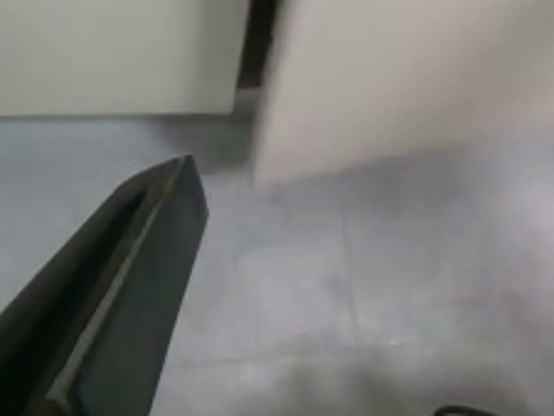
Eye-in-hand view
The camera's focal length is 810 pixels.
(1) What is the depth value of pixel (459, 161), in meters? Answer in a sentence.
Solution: Looking through the camera, pixel (459, 161) is about 0.901 meters away.
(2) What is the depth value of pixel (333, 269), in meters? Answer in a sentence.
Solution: Looking through the camera, pixel (333, 269) is about 0.843 meters away.
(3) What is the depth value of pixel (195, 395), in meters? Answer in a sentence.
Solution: Looking through the camera, pixel (195, 395) is about 0.790 meters away.
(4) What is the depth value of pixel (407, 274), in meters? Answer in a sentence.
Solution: Looking through the camera, pixel (407, 274) is about 0.849 meters away.
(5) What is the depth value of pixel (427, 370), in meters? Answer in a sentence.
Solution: Looking through the camera, pixel (427, 370) is about 0.818 meters away.
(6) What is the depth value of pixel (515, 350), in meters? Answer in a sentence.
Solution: Looking through the camera, pixel (515, 350) is about 0.835 meters away.
